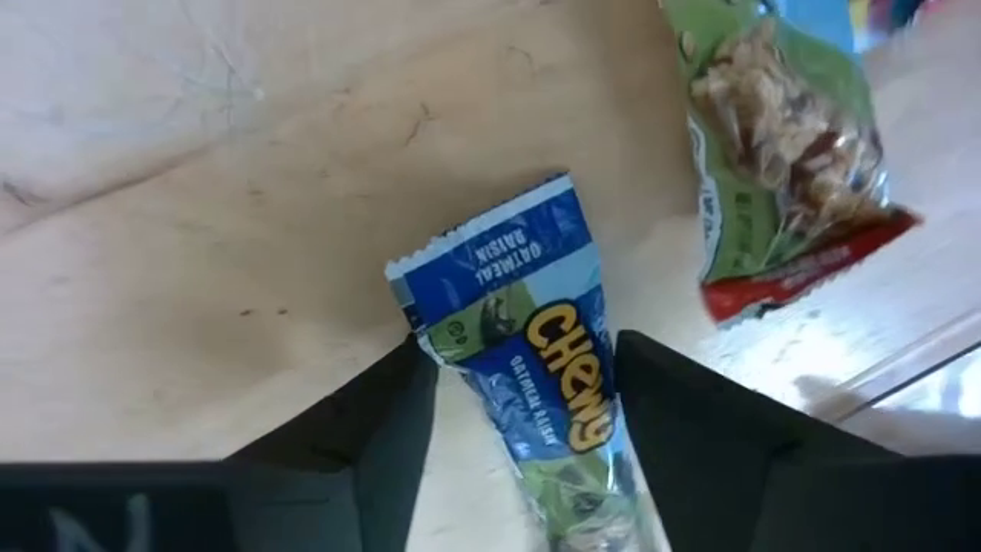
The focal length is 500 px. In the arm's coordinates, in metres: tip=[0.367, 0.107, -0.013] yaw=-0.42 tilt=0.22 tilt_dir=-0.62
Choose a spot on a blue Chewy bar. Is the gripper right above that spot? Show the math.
Blue Chewy bar: pixel (523, 368)
Going straight down, the gripper lands at: (536, 356)
Error right in the image ≈ -0.008 m
Error up in the image ≈ 0.012 m (measured in the arm's xy plane; from this camera angle, the point appears below the landing spot)
Image right, in the arm's axes = (cos(yaw), sin(yaw)) = (cos(-0.42), sin(-0.42)) = (0.913, -0.408)
Image up, in the arm's axes = (-sin(yaw), cos(yaw)) = (0.408, 0.913)
Move = error right × image right + error up × image up = -0.008 × (0.913, -0.408) + 0.012 × (0.408, 0.913) = (-0.002, 0.014) m
New position = tip + move = (0.367, 0.107) + (-0.002, 0.014) = (0.365, 0.121) m
Length of the move = √((-0.002)² + 0.014²) = 0.014 m
Lined up (within 0.02 m)? 0.014 < 0.02, so yes
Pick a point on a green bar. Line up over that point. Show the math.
Green bar: pixel (782, 169)
Going straight down, the gripper lands at: (536, 356)
Error right in the image ≈ 0.035 m
Error up in the image ≈ 0.044 m
Image right, in the arm's axes = (cos(yaw), sin(yaw)) = (cos(-0.42), sin(-0.42)) = (0.913, -0.408)
Image up, in the arm's axes = (-sin(yaw), cos(yaw)) = (0.408, 0.913)
Move = error right × image right + error up × image up = 0.035 × (0.913, -0.408) + 0.044 × (0.408, 0.913) = (0.050, 0.026) m
New position = tip + move = (0.367, 0.107) + (0.050, 0.026) = (0.417, 0.133) m
Length of the move = √(0.050² + 0.026²) = 0.056 m
Already lined up (within 0.02 m)? 0.056 ≥ 0.02, so no
